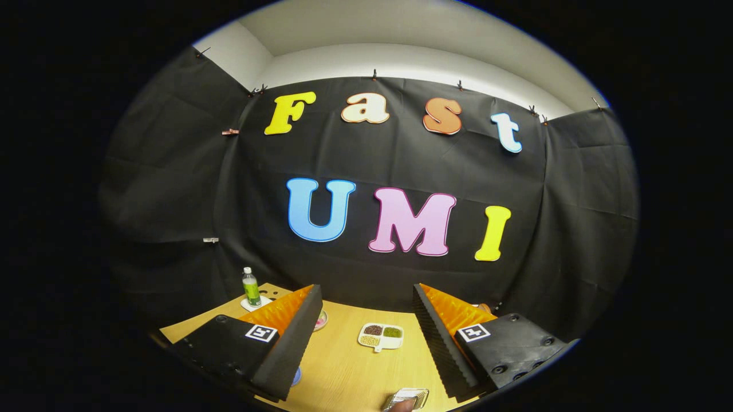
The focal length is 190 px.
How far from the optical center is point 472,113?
0.752 meters

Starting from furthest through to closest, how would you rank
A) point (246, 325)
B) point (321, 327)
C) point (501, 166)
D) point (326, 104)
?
1. point (326, 104)
2. point (501, 166)
3. point (321, 327)
4. point (246, 325)

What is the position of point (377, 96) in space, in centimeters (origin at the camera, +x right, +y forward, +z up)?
(3.3, 80.9, 71.0)

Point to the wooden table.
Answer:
(343, 366)

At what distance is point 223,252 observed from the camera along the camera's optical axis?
2.938ft

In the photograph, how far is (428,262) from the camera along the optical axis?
79.0 cm

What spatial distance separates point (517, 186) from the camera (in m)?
0.743

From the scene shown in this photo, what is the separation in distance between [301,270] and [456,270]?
757 mm

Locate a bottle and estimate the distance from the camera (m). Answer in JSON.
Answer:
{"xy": [251, 287], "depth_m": 0.591}

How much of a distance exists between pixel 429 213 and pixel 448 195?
0.413 ft

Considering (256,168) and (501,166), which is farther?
(256,168)

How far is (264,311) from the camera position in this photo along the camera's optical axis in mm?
90

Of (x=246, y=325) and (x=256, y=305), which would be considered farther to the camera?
(x=256, y=305)

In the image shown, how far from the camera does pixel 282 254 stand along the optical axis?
2.880ft

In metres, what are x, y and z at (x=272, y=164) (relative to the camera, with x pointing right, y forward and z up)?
(-0.525, 0.867, 0.299)

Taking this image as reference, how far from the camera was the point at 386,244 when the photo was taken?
0.803 metres

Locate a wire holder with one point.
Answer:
[408, 397]

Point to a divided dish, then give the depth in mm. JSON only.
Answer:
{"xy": [381, 336], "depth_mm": 540}

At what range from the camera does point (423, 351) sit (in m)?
0.444

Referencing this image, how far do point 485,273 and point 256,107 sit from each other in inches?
70.03

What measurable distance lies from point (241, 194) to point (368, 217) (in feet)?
2.506
